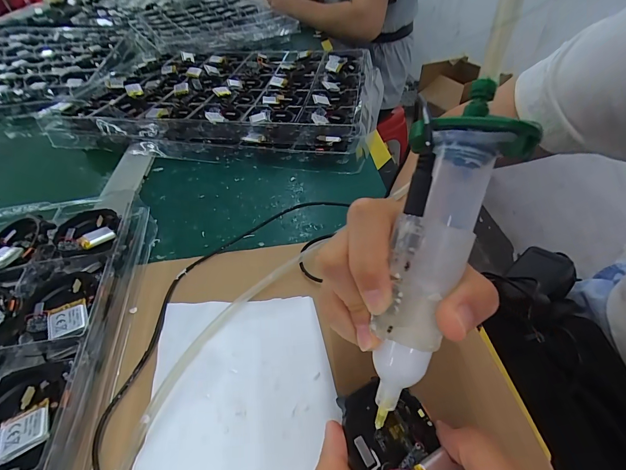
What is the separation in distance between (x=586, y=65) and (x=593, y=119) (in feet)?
0.119

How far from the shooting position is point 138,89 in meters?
0.488

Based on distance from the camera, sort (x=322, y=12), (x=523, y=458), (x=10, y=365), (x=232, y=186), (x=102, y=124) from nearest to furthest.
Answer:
(x=523, y=458) → (x=10, y=365) → (x=232, y=186) → (x=102, y=124) → (x=322, y=12)

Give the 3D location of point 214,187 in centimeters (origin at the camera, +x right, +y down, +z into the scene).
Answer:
(-11.4, -5.5, 37.2)

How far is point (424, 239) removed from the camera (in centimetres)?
13.4

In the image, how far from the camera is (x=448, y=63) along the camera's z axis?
160.4 centimetres

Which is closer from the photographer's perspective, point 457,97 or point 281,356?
point 281,356

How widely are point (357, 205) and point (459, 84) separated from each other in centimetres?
187.6

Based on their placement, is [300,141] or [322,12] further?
[322,12]

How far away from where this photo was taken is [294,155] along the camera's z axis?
1.281 feet

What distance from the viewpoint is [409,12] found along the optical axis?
0.914m

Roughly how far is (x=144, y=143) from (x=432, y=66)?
5.162ft

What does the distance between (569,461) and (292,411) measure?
0.266 m

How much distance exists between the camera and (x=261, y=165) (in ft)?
1.296

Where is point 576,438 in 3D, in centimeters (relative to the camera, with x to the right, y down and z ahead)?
(23.2, 17.9, 28.5)

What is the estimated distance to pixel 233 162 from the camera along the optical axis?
40.6 centimetres

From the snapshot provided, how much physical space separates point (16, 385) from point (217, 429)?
0.118 m

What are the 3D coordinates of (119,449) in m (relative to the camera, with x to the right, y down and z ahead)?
(-0.121, 0.134, 0.202)

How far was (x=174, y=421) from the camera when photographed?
0.191 m

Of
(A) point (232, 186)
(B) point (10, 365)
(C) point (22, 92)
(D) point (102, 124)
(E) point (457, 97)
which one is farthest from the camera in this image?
(E) point (457, 97)

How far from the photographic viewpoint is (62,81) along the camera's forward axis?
57.2 cm

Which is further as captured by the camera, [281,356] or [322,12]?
[322,12]

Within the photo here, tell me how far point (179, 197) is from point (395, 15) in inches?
31.76
